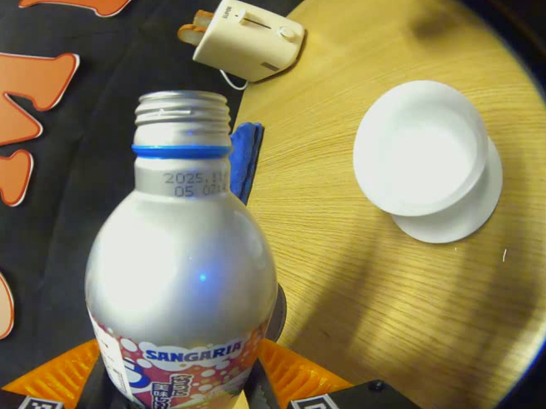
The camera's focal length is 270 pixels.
How far away from the viewer does the spot at column 343, row 165 sit (centimetres)? It's about 26 cm away.
How far is the spot at column 343, row 165 away from the spot at column 82, row 65 (centimetres)? About 54 cm, straight-line.
Estimate the distance between the camera and the spot at column 360, row 346. Report lengths in centimetres. The camera is 16 cm from the spot at column 360, row 346.
What's the z-distance of the spot at column 58, row 231 from the camera (centimetres)? Maybe 36 cm.
farther from camera: the spot at column 168, row 94 or the spot at column 333, row 151? The spot at column 333, row 151, I'd say.
What's the distance to the spot at column 166, row 110 from the camera position (centimetres)? It's 7 cm away.
What distance is the spot at column 82, row 65 from the camera at (centimetres)? About 38 cm.
Estimate the distance that separates the spot at column 58, row 231 and the spot at column 333, row 151. Report lengths in centimetres. They're about 47 cm apart.
